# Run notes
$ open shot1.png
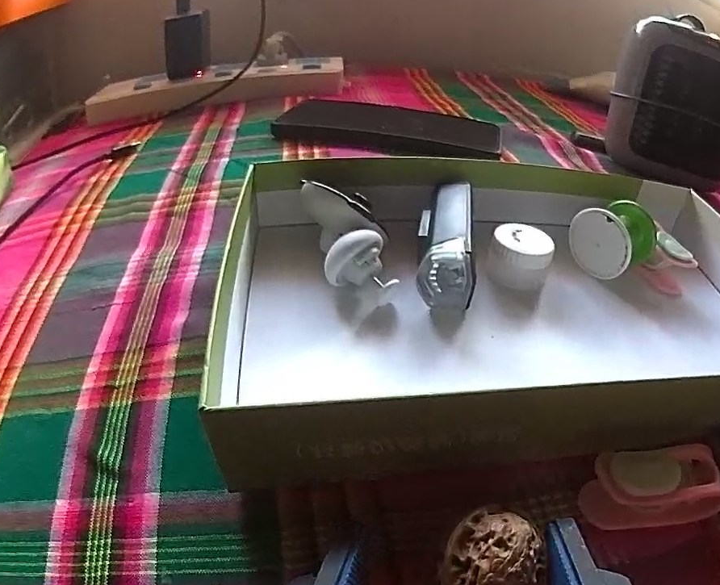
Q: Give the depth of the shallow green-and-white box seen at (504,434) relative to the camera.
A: 12.2 cm
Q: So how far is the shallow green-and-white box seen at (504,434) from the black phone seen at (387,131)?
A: 25.4 cm
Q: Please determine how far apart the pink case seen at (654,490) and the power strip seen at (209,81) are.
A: 46.2 cm
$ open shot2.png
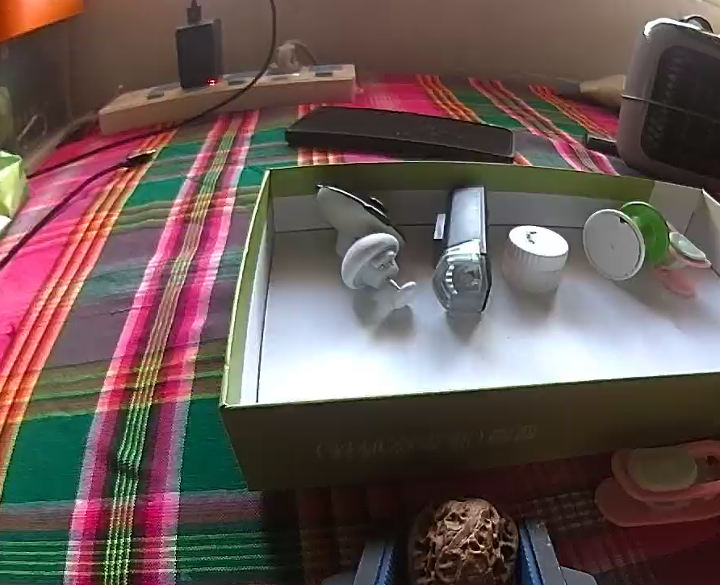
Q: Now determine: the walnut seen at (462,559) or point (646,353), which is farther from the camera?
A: point (646,353)
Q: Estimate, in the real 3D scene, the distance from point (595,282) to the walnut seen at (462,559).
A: 16.2 cm
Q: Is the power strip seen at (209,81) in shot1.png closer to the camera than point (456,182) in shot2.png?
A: no
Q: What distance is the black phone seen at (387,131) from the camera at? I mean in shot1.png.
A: 32.8 cm
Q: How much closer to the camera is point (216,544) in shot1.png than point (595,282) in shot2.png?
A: 9.3 cm
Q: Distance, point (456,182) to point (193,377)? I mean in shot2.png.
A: 14.7 cm
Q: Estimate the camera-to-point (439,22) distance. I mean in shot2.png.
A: 54.8 cm
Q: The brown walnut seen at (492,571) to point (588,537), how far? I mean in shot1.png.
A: 4.7 cm
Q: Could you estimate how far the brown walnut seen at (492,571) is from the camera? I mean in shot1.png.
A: 8.9 cm
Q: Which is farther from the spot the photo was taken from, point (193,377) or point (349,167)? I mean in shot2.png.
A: point (349,167)
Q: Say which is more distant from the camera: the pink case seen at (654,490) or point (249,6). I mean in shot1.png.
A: point (249,6)
